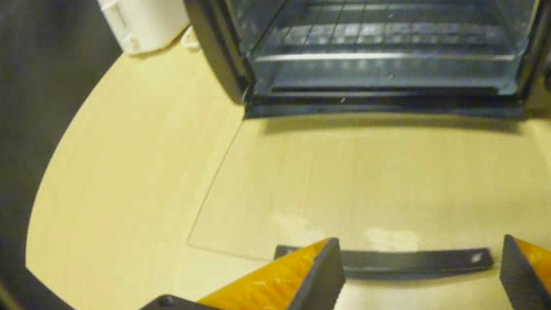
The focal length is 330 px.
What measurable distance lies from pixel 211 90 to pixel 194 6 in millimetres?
176

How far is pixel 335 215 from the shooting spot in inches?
10.69

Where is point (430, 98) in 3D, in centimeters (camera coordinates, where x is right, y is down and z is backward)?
(13.9, -5.9, -27.2)

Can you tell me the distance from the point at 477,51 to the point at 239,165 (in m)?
0.26

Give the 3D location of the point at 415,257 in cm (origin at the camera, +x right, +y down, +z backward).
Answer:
(8.4, 7.9, -19.4)

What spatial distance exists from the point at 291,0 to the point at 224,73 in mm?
133

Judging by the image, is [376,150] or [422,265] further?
[376,150]

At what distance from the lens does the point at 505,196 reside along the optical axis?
225mm

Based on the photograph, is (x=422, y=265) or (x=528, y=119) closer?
(x=422, y=265)

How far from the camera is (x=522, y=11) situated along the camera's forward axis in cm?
18.9

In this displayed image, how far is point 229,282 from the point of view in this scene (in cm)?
26.9

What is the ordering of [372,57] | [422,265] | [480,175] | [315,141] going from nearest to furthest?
[422,265], [480,175], [372,57], [315,141]

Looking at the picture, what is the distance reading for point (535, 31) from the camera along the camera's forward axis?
0.576 ft

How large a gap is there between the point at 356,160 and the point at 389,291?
5.30 inches

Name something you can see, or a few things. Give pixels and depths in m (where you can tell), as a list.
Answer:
- table (120, 145)
- oven (393, 18)
- door handle (408, 261): 0.194 m

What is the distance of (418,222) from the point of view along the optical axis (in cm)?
24.2

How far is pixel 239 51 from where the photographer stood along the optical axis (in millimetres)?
287

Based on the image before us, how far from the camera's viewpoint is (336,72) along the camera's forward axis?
0.30 meters
